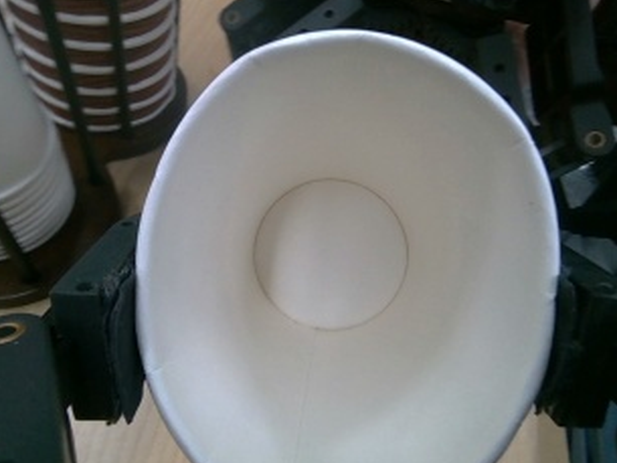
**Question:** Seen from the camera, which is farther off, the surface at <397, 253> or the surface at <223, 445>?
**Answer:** The surface at <397, 253>.

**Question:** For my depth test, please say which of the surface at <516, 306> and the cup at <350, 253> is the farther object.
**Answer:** The cup at <350, 253>.

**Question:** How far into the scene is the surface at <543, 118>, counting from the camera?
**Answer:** ~0.140 m.

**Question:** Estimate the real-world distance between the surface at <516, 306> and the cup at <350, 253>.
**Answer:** ~0.047 m.

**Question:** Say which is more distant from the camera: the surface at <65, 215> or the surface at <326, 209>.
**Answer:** The surface at <65, 215>.

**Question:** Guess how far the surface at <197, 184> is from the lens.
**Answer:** ~0.078 m.

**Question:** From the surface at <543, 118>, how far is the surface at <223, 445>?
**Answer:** ~0.130 m.

